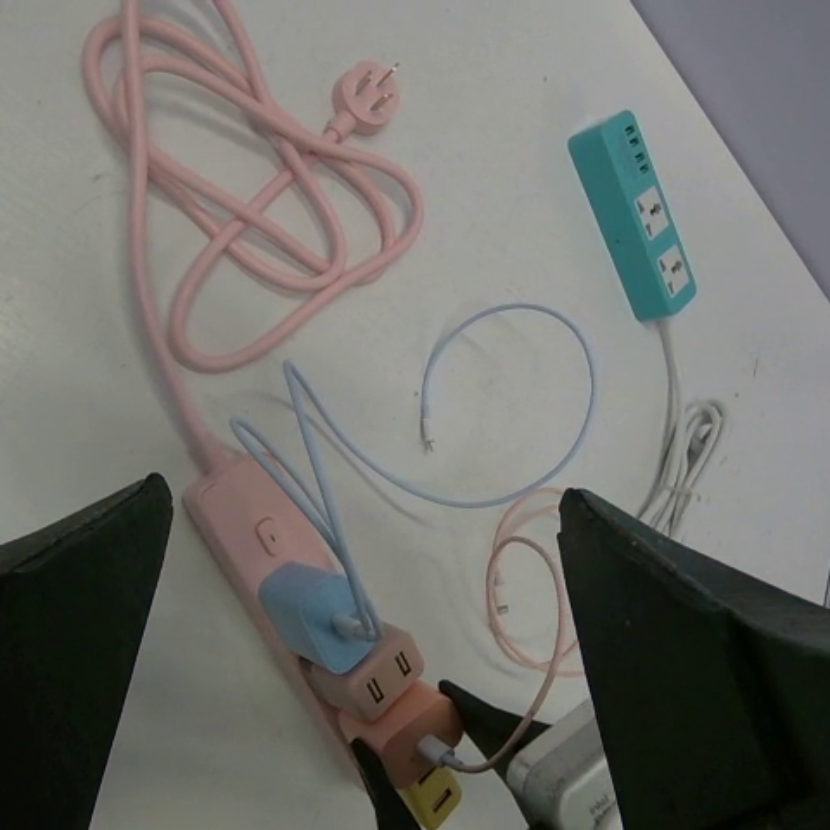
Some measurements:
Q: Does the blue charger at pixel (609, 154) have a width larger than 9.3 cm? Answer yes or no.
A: no
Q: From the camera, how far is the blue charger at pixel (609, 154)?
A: 49.3 cm
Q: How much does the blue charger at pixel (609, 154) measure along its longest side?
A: 15.5 cm
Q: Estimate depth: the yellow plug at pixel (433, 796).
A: 31.7 cm
